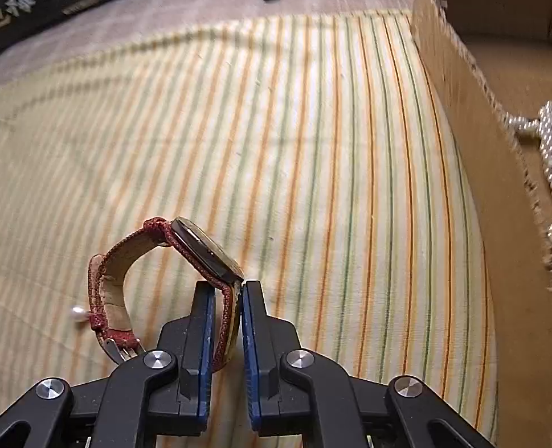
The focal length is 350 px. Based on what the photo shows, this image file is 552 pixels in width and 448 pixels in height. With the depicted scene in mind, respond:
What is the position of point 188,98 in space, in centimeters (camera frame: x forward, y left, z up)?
(19.7, 5.2, 7.6)

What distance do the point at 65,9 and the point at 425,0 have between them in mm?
347

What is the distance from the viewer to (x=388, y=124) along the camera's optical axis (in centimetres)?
17.2

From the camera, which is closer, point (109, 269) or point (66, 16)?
point (109, 269)

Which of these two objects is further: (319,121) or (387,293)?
(319,121)

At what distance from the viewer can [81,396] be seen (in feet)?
0.21

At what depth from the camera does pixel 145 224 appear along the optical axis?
0.12 metres

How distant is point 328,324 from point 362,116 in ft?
0.35

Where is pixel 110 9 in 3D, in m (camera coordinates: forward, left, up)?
(0.274, 0.160, 0.215)

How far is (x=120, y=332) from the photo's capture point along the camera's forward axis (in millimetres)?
114

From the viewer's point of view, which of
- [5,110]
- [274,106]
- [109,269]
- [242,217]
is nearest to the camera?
[109,269]

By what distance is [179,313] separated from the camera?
14.8cm

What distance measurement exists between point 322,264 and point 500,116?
0.09m

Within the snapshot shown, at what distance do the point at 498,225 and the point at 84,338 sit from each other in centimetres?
19.0

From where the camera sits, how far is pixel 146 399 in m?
0.06

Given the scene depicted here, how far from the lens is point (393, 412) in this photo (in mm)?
67

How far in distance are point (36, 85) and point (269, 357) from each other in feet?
0.96

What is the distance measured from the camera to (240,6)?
23.8 centimetres

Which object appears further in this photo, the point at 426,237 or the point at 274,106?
the point at 274,106

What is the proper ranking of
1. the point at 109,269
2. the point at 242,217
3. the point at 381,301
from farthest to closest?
the point at 242,217, the point at 381,301, the point at 109,269

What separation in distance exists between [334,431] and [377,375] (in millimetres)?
77

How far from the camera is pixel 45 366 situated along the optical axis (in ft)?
0.47

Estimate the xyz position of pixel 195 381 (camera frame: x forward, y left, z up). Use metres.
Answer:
(0.074, 0.018, -0.037)
